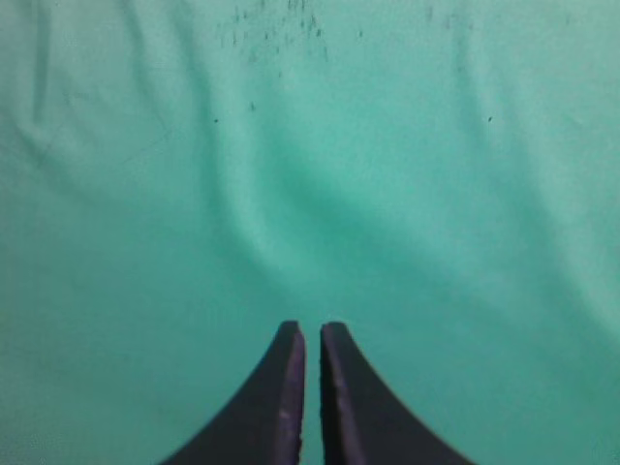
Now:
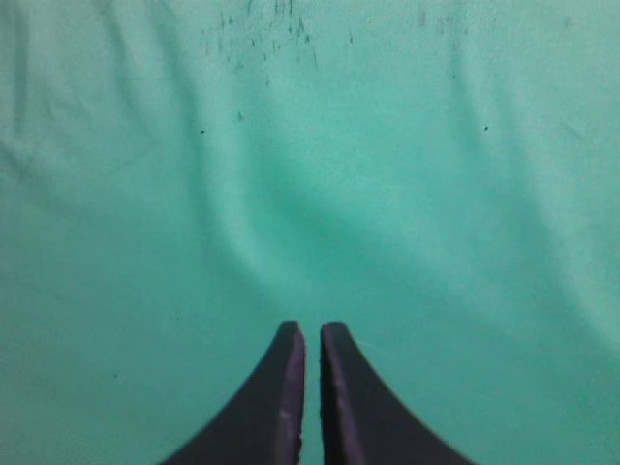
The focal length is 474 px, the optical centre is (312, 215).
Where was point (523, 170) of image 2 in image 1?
[526, 159]
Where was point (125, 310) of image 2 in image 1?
[137, 292]
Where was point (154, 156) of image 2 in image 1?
[168, 144]
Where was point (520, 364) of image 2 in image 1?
[522, 348]
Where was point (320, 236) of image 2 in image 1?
[328, 222]
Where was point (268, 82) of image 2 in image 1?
[280, 74]
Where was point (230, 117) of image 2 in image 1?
[242, 107]
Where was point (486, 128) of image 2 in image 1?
[490, 119]
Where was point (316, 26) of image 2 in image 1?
[326, 21]
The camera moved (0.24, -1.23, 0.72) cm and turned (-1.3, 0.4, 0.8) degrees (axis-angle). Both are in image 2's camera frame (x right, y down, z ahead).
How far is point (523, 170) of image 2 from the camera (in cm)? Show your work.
Match in image 1: (526, 159)
Lens distortion: small
With the camera's turn undone = (526, 159) rotated by (1.3, -0.4, -0.8) degrees = (522, 145)
Disparity in y = 145 - 170 = -25 px
Pixels from centre = 145 - 215 = -70 px
Depth = (focal length * move down - pixels from centre * move ahead) / disparity = (474 * (-1.23) - (-70) * 0.72) / (-25) = (-583.02 - (-50.4)) / (-25) = -532.62 / (-25) = 21.3 cm
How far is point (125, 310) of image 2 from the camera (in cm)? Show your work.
Match in image 1: (137, 292)
Lens distortion: small
With the camera's turn undone = (137, 292) rotated by (1.3, -0.4, -0.8) degrees = (135, 284)
Disparity in y = 284 - 310 = -26 px
Pixels from centre = 284 - 215 = 69 px
Depth = (focal length * move down - pixels from centre * move ahead) / disparity = (474 * (-1.23) - 69 * 0.72) / (-26) = (-583.02 - 49.68) / (-26) = -632.7 / (-26) = 24.3 cm
